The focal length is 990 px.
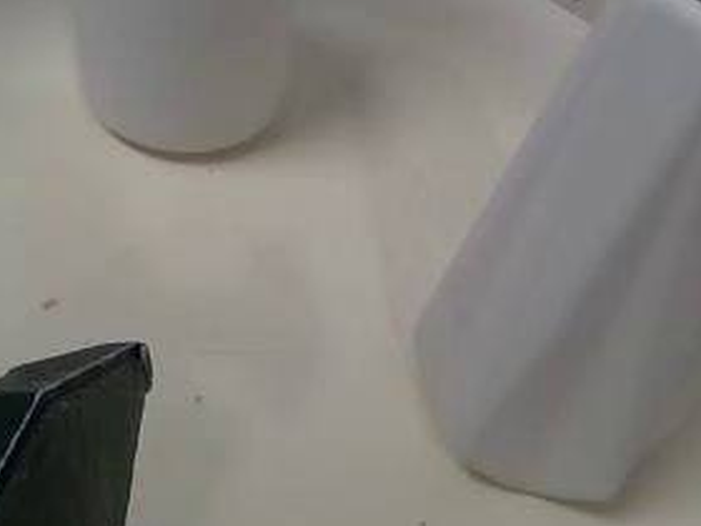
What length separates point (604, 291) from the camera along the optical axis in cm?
23.1

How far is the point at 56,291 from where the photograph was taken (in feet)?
0.982

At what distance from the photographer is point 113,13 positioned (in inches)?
12.07

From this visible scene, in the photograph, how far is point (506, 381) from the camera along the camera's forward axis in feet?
0.842

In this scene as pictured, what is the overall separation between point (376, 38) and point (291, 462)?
201 millimetres

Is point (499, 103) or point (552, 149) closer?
point (552, 149)

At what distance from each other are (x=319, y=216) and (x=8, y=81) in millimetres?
122

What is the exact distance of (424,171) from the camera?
1.190ft

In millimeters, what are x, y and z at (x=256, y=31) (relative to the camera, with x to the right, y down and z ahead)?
(-29, -73, 314)

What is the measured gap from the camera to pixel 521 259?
240 mm

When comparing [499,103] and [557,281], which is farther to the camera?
[499,103]

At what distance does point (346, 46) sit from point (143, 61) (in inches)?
4.29

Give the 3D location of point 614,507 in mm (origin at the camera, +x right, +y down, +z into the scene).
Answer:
(76, 70, 282)

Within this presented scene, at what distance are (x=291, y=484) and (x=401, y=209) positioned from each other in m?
0.116

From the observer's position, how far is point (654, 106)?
20.4 cm

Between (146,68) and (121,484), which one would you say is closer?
(121,484)

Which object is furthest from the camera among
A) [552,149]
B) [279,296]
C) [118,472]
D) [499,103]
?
[499,103]

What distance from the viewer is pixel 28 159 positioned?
1.090ft

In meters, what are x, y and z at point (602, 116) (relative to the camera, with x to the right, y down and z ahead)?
(0.055, -0.032, 0.213)

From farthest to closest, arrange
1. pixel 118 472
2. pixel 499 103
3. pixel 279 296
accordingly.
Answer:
pixel 499 103, pixel 279 296, pixel 118 472

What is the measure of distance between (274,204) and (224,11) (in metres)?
0.068

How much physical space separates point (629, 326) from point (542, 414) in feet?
0.126

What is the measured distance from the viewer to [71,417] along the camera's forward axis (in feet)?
0.265
